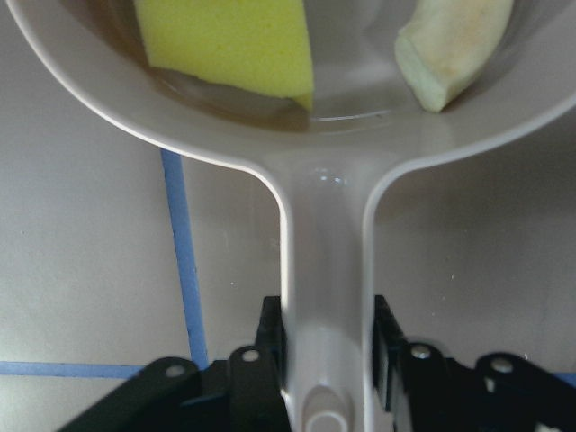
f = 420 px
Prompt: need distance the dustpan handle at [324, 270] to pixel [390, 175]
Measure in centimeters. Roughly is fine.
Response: The distance of the dustpan handle at [324, 270] from pixel [390, 175] is about 4 cm.

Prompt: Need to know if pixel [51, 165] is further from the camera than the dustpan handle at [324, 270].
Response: yes

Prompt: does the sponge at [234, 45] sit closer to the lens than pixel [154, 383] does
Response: no

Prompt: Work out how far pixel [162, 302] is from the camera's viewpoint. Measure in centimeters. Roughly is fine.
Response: The range from the camera to pixel [162, 302] is 23 cm.

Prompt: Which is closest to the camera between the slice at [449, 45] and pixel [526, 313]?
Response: Weighing the slice at [449, 45] against pixel [526, 313] for camera distance, the nearer is the slice at [449, 45].

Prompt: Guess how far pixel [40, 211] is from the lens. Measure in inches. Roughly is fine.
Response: The distance from the camera to pixel [40, 211] is 9 in.

